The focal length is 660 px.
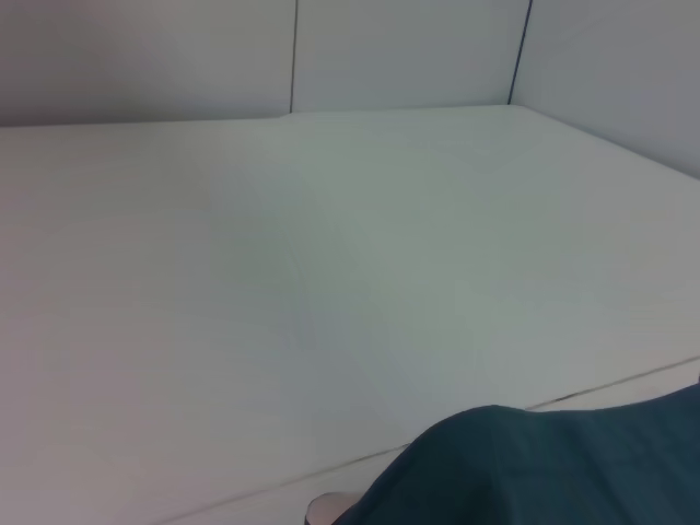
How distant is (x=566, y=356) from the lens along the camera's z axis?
441mm

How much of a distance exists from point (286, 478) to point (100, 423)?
0.101 metres

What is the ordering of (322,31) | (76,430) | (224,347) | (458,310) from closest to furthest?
(76,430)
(224,347)
(458,310)
(322,31)

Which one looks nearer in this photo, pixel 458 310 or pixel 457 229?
pixel 458 310

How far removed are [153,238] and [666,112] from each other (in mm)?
669

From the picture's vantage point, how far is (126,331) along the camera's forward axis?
0.414m

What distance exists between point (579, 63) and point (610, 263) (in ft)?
1.571

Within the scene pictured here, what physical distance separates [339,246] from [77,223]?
8.31 inches

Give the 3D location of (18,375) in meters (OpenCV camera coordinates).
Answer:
(-0.178, 0.060, 0.368)

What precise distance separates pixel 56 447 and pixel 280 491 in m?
0.111

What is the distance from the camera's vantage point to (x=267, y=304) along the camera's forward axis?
45.9 cm

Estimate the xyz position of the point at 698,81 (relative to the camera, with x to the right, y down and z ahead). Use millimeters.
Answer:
(428, -224, 811)

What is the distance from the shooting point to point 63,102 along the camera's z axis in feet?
2.429

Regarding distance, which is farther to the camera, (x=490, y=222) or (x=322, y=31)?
(x=322, y=31)

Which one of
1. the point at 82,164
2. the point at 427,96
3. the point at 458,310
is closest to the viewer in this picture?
the point at 458,310

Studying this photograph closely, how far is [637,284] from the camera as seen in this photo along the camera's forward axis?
0.545 m

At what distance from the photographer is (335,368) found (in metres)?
0.403

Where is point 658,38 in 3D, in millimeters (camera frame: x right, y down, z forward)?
(396, -286, 843)

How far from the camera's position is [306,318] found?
0.448m

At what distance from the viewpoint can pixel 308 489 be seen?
1.043ft

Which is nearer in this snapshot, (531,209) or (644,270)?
(644,270)

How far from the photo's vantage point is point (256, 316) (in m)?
0.444

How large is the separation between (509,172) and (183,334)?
477 mm
